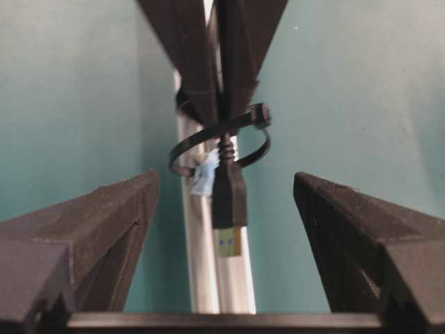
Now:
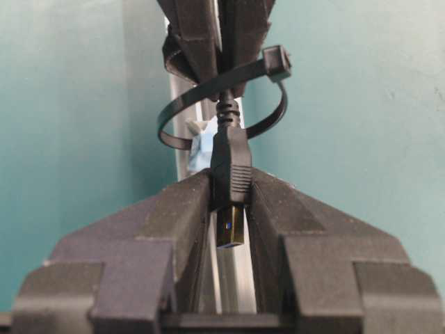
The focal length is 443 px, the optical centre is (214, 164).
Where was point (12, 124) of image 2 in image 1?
[44, 153]
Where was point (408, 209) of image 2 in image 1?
hidden
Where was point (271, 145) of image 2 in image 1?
[261, 171]
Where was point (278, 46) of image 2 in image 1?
[260, 104]
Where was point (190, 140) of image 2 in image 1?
[193, 169]
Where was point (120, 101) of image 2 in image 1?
[135, 134]
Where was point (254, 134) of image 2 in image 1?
[247, 164]
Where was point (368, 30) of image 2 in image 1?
[343, 75]
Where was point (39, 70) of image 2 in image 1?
[66, 108]
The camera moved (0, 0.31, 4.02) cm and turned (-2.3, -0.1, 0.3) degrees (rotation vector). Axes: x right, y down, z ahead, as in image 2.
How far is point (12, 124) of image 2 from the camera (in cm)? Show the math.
Match in image 1: (44, 153)
Lens distortion: small
With the camera's turn undone = (44, 153) rotated by (2.3, 0.1, -0.3) degrees = (44, 136)
Parallax in x = 44 - 12 = 32 px
Pixels from centre = 44 - 214 = -170 px
Depth = (focal length · move right - pixels from centre · move ahead) / parallax = (443 · 0 - (-170) · 4.02) / 32 = (0 - (-683.4)) / 32 = 683.4 / 32 = 21.4 cm
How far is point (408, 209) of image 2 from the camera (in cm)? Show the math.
Match in image 1: hidden, so can't triangulate
Depth by eye ≈ 20.4 cm
